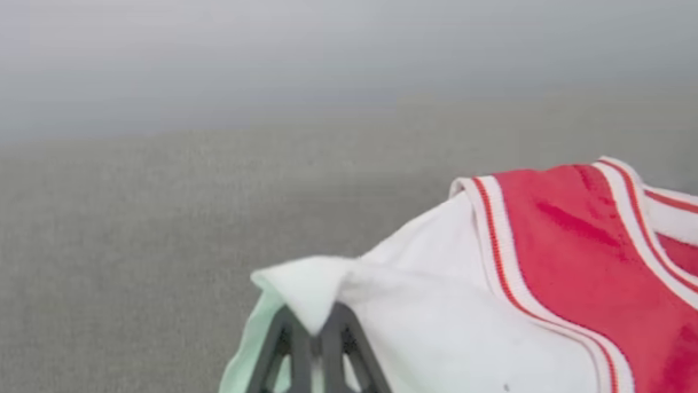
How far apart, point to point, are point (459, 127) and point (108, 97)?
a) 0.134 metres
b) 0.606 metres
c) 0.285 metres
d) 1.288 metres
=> c) 0.285 metres
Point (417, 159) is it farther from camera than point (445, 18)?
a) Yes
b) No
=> b) No
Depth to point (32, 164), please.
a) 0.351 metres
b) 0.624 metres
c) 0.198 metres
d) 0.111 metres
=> a) 0.351 metres
